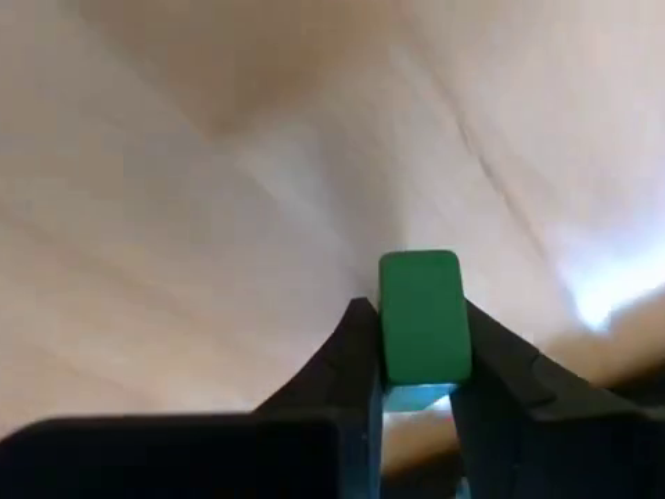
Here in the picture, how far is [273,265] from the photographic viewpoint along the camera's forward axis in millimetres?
123

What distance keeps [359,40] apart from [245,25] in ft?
0.067

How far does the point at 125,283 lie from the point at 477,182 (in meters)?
0.095

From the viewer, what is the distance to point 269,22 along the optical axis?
8.1cm

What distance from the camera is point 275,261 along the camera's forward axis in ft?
0.399

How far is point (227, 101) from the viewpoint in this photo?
0.297ft

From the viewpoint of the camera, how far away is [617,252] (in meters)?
0.129

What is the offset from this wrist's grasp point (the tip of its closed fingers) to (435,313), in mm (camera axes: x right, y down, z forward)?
(-1, -7, -32)

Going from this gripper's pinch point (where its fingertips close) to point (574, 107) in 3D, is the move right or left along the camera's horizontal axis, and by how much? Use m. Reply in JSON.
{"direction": "right", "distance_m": 0.034}

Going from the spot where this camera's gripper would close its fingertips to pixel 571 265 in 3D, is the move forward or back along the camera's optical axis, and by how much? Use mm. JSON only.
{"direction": "forward", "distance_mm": 23}

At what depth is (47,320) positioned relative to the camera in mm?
132

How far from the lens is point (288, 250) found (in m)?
0.119

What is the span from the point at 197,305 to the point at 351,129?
70 mm

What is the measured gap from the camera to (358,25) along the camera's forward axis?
0.082 meters

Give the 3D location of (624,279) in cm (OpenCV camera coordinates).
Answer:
(9.4, 1.0, 13.8)

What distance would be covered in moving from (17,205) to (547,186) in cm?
12.4

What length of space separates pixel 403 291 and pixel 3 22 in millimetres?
81

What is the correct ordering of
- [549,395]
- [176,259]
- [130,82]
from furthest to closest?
1. [176,259]
2. [130,82]
3. [549,395]

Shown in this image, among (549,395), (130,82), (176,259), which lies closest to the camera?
(549,395)

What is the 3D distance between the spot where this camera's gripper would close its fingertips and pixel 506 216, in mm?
39

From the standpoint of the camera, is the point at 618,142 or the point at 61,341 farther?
the point at 61,341

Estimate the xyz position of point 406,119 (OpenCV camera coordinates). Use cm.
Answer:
(1.6, -2.8, 9.5)

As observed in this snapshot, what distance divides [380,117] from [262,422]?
74mm

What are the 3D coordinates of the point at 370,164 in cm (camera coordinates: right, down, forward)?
(0.9, -1.9, 10.2)

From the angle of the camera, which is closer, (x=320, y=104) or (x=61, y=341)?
(x=320, y=104)

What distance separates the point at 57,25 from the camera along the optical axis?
0.080m

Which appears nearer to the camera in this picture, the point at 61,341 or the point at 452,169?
the point at 452,169
